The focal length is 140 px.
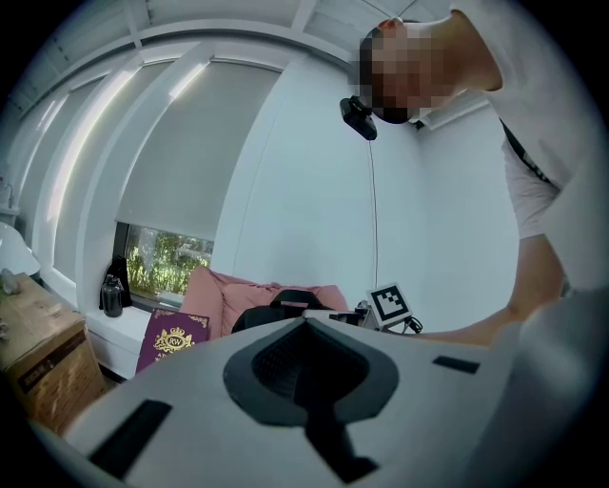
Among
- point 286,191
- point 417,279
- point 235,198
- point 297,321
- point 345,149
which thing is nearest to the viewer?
point 297,321

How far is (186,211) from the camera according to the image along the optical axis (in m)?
0.638

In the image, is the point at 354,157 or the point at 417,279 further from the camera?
the point at 417,279

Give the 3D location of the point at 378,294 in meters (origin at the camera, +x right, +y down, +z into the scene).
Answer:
(0.127, 0.085, 0.223)

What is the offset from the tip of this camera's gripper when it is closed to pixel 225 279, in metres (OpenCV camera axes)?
(-0.314, 0.086, 0.406)

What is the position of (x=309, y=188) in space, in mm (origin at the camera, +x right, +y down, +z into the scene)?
(29, -278, 683)

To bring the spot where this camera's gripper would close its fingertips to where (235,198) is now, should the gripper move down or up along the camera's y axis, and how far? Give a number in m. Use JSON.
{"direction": "up", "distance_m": 0.245}

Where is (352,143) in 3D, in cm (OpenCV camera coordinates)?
(31.4, -65.3, 79.2)

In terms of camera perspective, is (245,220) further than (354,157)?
No

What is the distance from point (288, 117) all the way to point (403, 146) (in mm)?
1078

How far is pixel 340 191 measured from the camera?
0.741m

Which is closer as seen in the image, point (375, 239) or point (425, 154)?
point (375, 239)

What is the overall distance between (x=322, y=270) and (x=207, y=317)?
0.513m

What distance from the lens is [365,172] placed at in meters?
0.813

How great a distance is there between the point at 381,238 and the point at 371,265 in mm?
182

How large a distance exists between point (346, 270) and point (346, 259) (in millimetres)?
56

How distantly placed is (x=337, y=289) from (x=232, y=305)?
474 millimetres

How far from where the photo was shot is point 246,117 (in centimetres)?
75.0

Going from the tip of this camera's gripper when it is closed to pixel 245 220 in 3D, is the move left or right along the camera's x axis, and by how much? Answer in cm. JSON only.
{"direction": "left", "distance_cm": 25.7}

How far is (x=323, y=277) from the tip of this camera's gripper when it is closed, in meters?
0.598

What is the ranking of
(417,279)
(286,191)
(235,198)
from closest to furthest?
(235,198) → (286,191) → (417,279)

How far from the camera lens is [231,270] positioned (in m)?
0.547

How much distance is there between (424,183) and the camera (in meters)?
1.095

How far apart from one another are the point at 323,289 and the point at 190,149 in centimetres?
110.6

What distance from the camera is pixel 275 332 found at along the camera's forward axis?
0.281 feet

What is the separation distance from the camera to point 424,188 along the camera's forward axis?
3.567 feet

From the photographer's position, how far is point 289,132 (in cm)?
65.7
